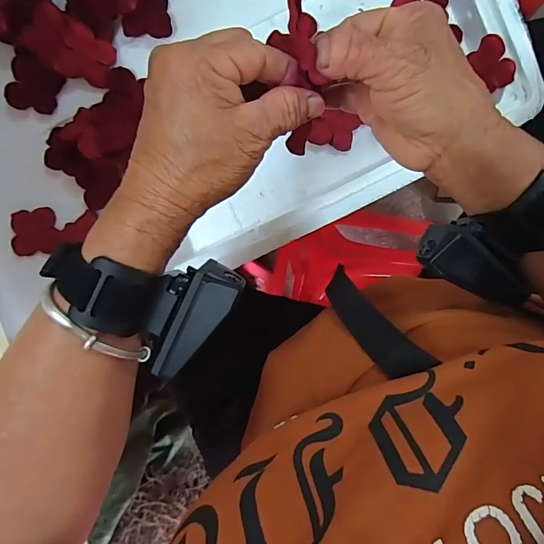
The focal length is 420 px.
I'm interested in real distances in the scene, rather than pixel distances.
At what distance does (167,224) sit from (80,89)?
0.973ft

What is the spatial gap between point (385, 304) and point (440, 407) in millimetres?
122

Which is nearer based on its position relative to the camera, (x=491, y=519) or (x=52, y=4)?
(x=491, y=519)

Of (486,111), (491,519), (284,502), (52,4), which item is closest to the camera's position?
(491,519)

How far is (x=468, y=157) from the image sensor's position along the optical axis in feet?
0.708

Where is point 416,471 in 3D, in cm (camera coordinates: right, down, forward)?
(5.7, 7.6, 16.5)

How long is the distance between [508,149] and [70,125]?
38.5 cm

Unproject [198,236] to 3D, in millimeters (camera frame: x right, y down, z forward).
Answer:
(-77, -41, 448)

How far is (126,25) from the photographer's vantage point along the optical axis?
1.308 ft

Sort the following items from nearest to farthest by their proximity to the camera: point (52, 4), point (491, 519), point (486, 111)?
1. point (491, 519)
2. point (486, 111)
3. point (52, 4)

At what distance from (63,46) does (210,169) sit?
298 mm

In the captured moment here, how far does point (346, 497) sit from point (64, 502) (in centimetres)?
14.2

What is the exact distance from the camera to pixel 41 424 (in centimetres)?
21.0

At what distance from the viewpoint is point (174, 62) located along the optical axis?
0.616ft

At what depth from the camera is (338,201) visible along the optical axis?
1.294 ft

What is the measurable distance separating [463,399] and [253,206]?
30.6cm

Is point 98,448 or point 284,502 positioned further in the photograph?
point 98,448

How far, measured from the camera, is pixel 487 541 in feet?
0.447

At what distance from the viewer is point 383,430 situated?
0.191 metres

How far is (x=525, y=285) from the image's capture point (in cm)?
25.4

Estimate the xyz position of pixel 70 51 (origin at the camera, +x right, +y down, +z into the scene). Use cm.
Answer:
(-19.2, -21.3, 39.2)

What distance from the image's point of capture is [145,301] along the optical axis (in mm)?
232

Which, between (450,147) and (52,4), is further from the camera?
(52,4)
